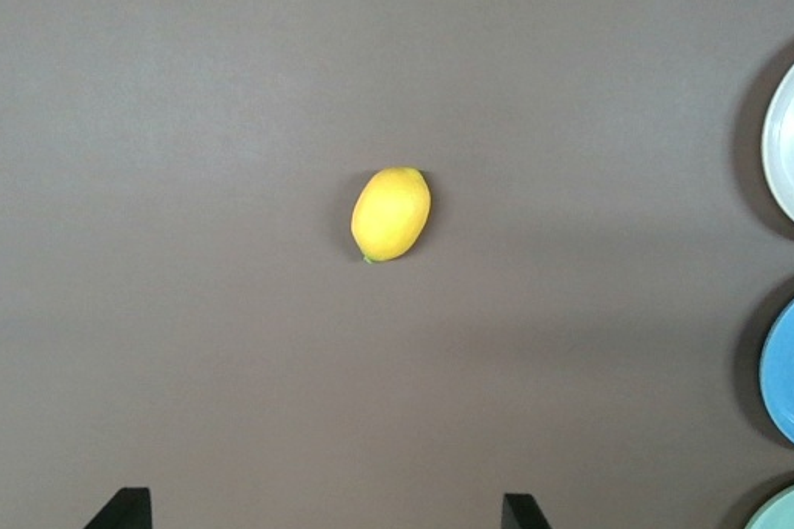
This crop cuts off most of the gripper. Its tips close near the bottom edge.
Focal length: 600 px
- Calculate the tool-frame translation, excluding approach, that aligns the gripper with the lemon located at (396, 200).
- Go 3.6cm to the right and 11.5cm up.
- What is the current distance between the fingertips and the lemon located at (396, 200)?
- I'd put it at 37.1cm.
